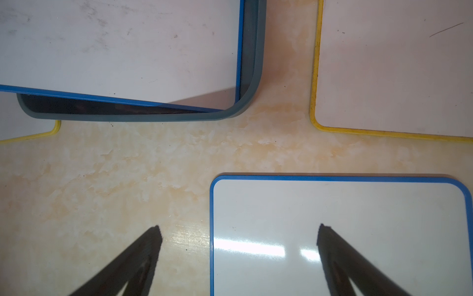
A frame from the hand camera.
Question: Suppose the image is mirrored across its vertical midline. Is the blue-rimmed whiteboard located at (146, 52) then right or left of centre?
Answer: Right

Question: Compared with the spot now at the image centre, does the blue-rimmed whiteboard located at (146, 52) slip out of the picture earlier or later when the camera turns left?
Answer: Later

